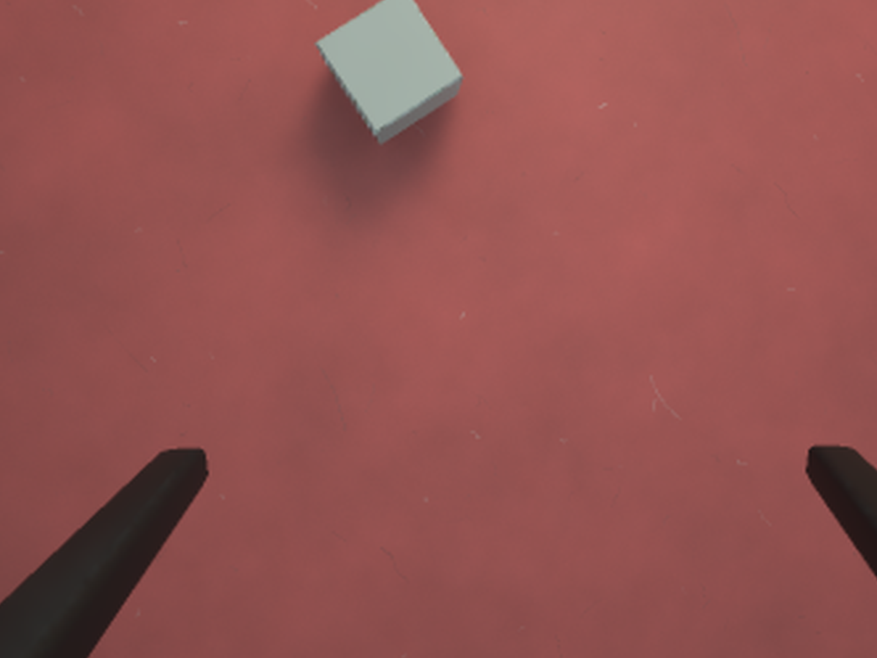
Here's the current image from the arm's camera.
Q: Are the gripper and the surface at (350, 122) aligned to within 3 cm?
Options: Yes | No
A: No
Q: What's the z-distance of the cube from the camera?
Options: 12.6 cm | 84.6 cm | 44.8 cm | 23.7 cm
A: 23.7 cm
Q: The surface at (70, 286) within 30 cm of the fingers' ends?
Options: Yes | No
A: Yes
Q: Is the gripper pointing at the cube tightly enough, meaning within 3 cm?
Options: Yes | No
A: No
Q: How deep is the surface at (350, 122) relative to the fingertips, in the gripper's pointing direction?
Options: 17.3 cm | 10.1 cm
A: 17.3 cm
